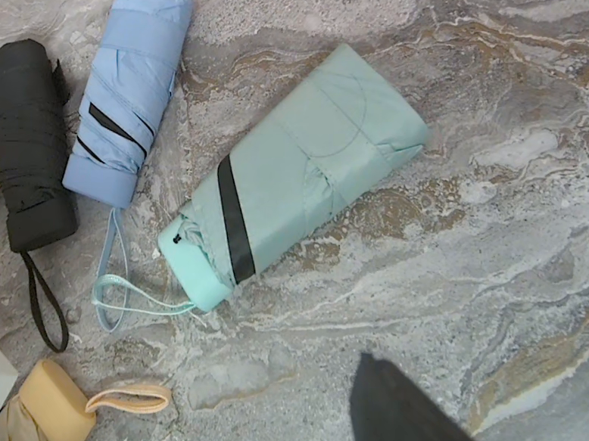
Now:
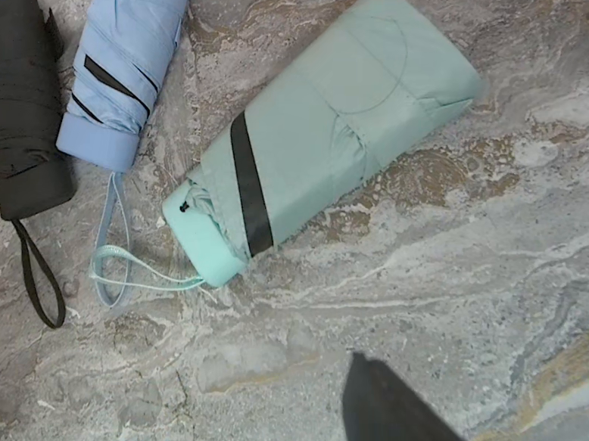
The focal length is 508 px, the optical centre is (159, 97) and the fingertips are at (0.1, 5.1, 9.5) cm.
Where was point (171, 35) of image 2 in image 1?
[166, 86]
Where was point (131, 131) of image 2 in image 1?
[130, 171]
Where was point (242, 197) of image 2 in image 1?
[228, 230]
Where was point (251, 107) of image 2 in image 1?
[235, 151]
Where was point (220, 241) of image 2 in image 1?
[209, 270]
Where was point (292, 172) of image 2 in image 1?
[270, 207]
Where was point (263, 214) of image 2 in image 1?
[246, 245]
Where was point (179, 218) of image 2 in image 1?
[173, 250]
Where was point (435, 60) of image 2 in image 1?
[389, 111]
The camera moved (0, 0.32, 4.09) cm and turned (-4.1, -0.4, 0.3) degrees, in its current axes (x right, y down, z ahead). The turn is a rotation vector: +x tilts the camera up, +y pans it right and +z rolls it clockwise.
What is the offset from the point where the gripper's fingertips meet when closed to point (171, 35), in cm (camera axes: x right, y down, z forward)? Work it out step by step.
Match in image 1: (166, 86)
Lens distortion: small, but non-square pixels can throw off triangulation
Depth by eye ≈ 31.8 cm
Right of the camera ≈ 0.8 cm
Down from the camera ≈ -3.6 cm
Offset = (right, down, depth) − fingertips = (0.8, -3.6, 31.8) − (0.1, 5.1, 9.5) = (0.7, -8.7, 22.3) cm
Between the fingers? no
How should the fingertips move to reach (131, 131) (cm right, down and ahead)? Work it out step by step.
Match in image 1: (130, 171)
Lens distortion: small
With the camera's turn undone = (130, 171) rotated by (4.1, 0.4, -0.3) degrees = (134, 134)
Disparity in x = 134 − 131 = 3 px, too small to triangulate
Depth by eye ≈ 31.6 cm
Right of the camera = (x − centre x) × depth / focal length = (131 − 159) × 31.6 / 508 = -1.7 cm
Down from the camera = (y − centre y) × depth / focal length = (131 − 97) × 31.6 / 508 = 2.1 cm
Offset = (right, down, depth) − fingertips = (-1.7, 2.1, 31.6) − (0.1, 5.1, 9.5) = (-1.8, -3.0, 22.1) cm
Between the fingers? no
